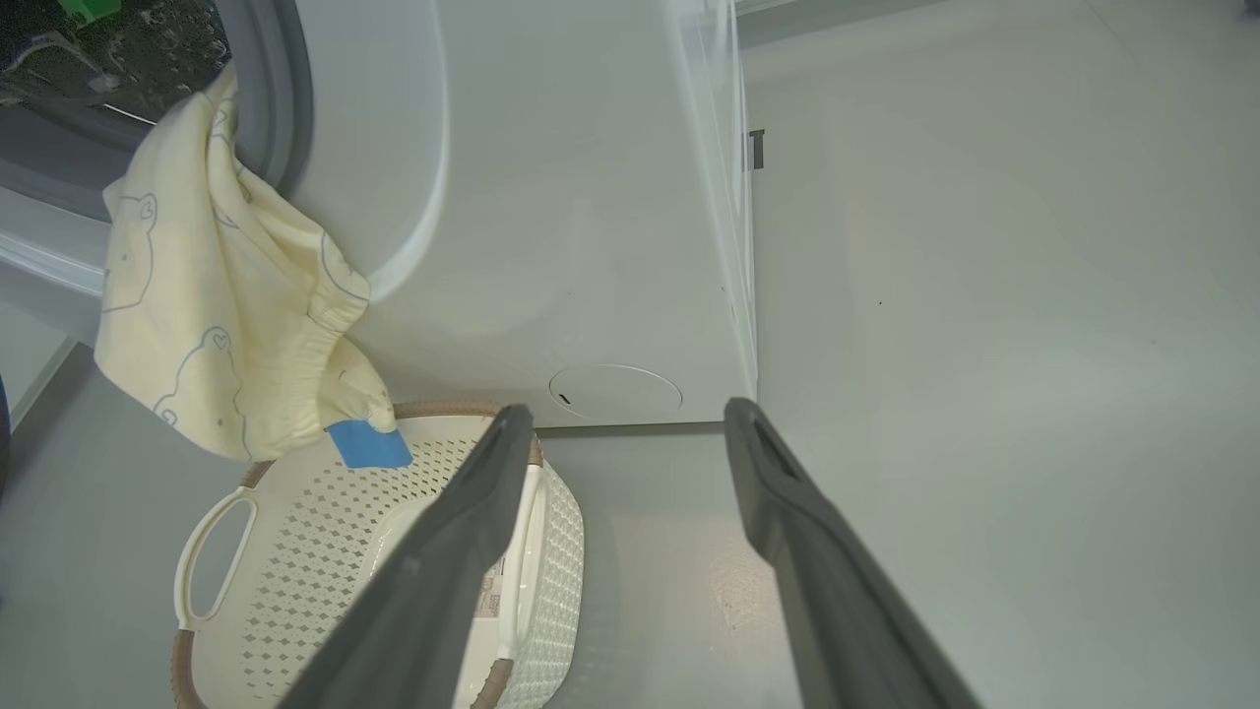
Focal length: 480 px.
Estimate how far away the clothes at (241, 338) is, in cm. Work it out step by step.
Physical size ≈ 17.7 cm
Edge pixels: (132, 158), (306, 444)
Apparent size = √((306 − 132)² + (444 − 158)²) = 335 px
Distance from the camera = focal length × physical size ÷ apparent size = 480 × 17.7 ÷ 335 = 25.4 cm
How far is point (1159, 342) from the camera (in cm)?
35.5
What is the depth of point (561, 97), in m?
0.179
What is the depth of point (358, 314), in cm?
31.7
